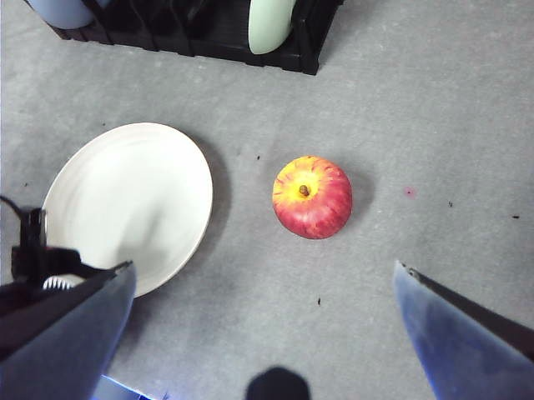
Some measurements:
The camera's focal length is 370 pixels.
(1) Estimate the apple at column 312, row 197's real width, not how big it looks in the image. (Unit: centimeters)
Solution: Probably around 7 centimeters.
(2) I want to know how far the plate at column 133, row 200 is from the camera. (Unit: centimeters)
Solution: 43 centimeters or so.
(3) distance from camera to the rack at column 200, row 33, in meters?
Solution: The rack at column 200, row 33 sits about 0.47 meters away.
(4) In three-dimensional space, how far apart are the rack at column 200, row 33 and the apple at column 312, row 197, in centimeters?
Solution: Estimated: 29 centimeters.
